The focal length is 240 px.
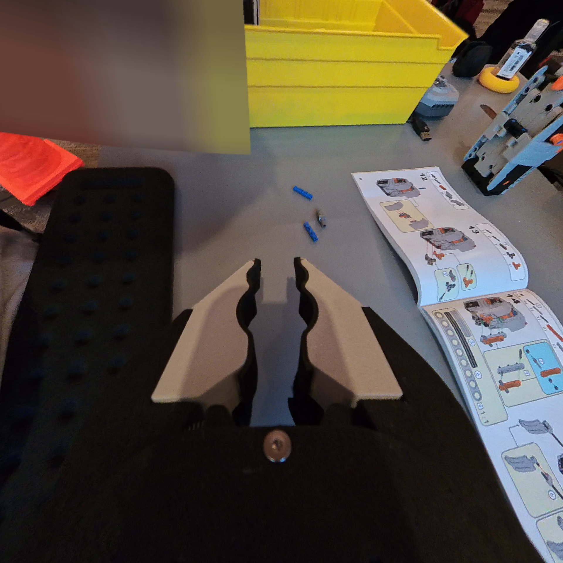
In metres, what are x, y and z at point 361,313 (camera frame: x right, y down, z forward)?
(0.031, 0.012, 0.092)

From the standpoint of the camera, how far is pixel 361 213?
26.8 cm

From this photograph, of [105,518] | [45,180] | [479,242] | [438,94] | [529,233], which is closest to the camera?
[105,518]

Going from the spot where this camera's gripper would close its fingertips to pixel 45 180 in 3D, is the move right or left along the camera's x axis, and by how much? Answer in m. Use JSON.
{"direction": "left", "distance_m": 1.008}

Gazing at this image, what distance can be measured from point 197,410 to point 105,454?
2.0cm

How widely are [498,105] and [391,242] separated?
42.3cm

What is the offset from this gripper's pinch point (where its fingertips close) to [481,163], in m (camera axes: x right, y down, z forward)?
(0.250, -0.134, 0.140)

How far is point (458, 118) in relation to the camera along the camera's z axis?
38.4 centimetres

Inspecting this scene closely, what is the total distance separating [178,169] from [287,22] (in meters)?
0.323

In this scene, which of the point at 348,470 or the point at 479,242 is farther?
the point at 479,242

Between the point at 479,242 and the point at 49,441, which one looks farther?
the point at 479,242

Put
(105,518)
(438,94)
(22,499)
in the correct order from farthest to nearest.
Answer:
(438,94)
(22,499)
(105,518)

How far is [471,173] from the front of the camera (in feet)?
1.023

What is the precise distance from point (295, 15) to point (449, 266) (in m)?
0.444

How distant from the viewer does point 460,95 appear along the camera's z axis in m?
0.420

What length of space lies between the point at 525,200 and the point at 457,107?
0.699ft

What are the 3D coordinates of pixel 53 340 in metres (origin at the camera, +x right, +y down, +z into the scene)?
(-0.151, 0.039, 0.157)

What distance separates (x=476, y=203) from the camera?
0.294 m

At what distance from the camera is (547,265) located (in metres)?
0.259

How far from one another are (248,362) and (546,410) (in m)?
0.257

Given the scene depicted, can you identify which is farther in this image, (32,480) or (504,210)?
(504,210)

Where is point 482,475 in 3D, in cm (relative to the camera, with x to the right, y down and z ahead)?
(4.2, 4.0, 4.9)

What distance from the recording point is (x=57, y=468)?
0.128m

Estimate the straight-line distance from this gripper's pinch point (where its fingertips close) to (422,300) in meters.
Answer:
0.147

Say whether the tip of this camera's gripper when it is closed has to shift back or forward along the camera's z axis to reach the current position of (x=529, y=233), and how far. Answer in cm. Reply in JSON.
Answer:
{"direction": "forward", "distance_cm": 12.5}

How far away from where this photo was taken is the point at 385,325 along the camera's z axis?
87 millimetres

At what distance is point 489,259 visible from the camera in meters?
0.232
